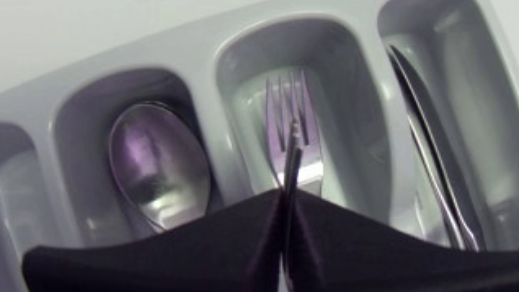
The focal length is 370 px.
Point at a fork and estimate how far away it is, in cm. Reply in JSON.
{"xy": [289, 101], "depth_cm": 17.4}
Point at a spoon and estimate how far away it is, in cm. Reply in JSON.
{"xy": [159, 159], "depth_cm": 14.7}
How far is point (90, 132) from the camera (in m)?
0.14
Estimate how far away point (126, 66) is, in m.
0.12
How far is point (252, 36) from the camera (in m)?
0.14
